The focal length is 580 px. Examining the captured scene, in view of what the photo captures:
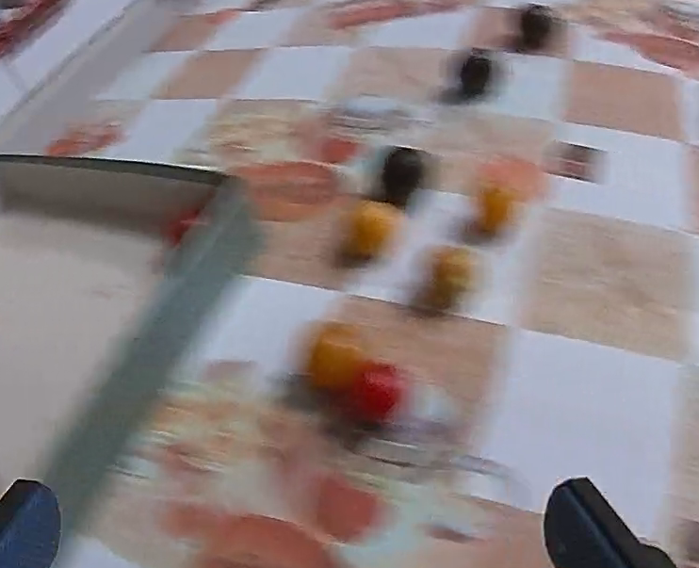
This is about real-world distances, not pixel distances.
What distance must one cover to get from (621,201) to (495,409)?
0.364 feet

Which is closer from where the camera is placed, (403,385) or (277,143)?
(403,385)

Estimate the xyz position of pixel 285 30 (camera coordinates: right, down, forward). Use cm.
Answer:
(-4.2, -18.2, 38.5)

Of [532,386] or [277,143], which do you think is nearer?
[532,386]

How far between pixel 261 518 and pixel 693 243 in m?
0.193

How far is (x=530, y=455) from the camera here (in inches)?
6.60

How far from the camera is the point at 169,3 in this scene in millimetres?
2052

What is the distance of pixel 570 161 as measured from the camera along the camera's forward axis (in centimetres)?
24.5

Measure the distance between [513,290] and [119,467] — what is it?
0.519 feet

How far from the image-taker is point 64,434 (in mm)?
161

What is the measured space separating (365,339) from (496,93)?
0.162 metres

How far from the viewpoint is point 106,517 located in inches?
7.13

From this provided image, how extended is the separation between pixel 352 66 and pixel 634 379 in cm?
24.4

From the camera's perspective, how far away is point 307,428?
0.190 m

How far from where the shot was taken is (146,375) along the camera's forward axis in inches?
7.65

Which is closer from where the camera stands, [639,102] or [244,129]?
[639,102]

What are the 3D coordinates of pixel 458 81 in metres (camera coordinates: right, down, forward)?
(0.058, -0.106, 0.287)

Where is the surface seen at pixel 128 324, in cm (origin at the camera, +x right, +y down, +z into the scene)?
(-9.3, 1.7, 23.2)

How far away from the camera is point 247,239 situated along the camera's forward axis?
0.237 metres

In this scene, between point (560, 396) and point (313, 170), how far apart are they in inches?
6.23

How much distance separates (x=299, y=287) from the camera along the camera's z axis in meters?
0.231

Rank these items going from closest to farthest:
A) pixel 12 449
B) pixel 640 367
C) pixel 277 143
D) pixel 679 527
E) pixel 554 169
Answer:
pixel 679 527 → pixel 640 367 → pixel 12 449 → pixel 554 169 → pixel 277 143

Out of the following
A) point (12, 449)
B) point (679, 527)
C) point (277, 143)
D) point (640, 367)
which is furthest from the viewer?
point (277, 143)
